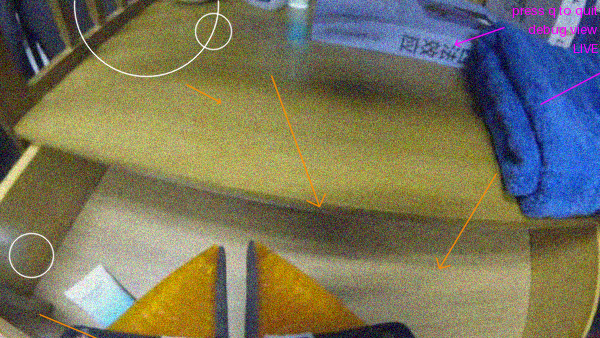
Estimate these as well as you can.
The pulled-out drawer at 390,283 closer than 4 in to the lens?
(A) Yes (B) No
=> (B) No
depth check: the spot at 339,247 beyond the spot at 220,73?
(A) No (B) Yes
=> (B) Yes
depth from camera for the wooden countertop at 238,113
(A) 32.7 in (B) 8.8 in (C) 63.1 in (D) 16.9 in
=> (B) 8.8 in
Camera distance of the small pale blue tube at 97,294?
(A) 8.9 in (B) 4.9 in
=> (A) 8.9 in
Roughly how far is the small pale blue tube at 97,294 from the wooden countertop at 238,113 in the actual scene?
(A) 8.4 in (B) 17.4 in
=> (A) 8.4 in
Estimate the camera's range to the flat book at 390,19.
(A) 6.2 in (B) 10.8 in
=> (B) 10.8 in
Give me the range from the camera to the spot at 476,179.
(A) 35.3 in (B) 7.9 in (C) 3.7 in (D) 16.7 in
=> (B) 7.9 in
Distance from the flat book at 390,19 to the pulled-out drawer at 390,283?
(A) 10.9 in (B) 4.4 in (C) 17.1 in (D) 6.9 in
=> (A) 10.9 in
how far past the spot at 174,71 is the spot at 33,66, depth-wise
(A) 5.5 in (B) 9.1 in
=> (B) 9.1 in
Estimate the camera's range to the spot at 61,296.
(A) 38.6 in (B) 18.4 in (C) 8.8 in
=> (C) 8.8 in
